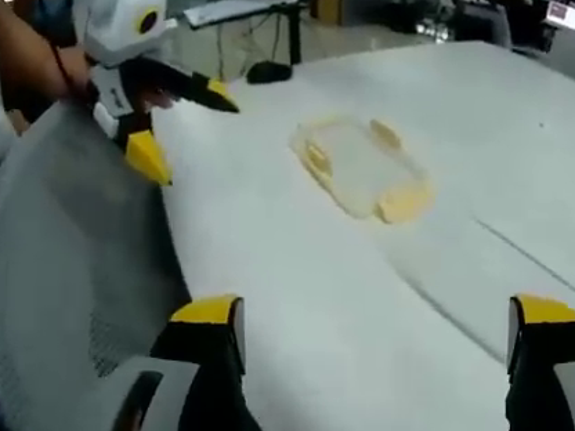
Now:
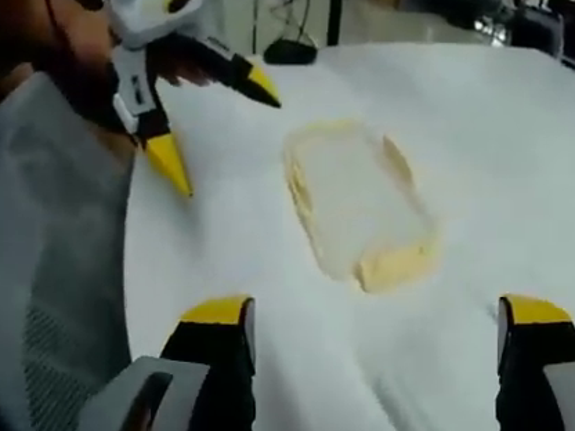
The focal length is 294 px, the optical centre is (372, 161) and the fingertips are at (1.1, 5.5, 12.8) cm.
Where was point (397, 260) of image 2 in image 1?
[406, 201]
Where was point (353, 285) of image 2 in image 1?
[375, 221]
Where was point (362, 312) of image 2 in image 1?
[386, 237]
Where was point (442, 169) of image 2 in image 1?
[421, 138]
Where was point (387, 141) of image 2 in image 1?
[375, 123]
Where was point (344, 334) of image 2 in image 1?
[380, 254]
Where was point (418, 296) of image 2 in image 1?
[427, 221]
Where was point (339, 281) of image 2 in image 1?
[363, 219]
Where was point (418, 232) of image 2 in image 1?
[414, 182]
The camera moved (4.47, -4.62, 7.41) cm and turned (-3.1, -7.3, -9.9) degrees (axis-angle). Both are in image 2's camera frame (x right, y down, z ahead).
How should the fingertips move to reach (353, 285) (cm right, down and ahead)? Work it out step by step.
Match in image 1: (375, 221)
Lens distortion: too large to triangulate
Depth by eye ≈ 20.4 cm
Right of the camera ≈ -1.4 cm
Down from the camera ≈ 9.2 cm
Offset = (right, down, depth) − fingertips = (-1.4, 9.2, 20.4) − (1.1, 5.5, 12.8) = (-2.5, 3.7, 7.6) cm
Would the fingertips close on that exact spot? no
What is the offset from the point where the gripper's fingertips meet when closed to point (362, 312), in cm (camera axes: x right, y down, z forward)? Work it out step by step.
Match in image 1: (386, 237)
Lens distortion: too large to triangulate
Depth by eye ≈ 18.8 cm
Right of the camera ≈ -0.7 cm
Down from the camera ≈ 10.7 cm
Offset = (right, down, depth) − fingertips = (-0.7, 10.7, 18.8) − (1.1, 5.5, 12.8) = (-1.8, 5.2, 6.0) cm
Would the fingertips close on that exact spot? no
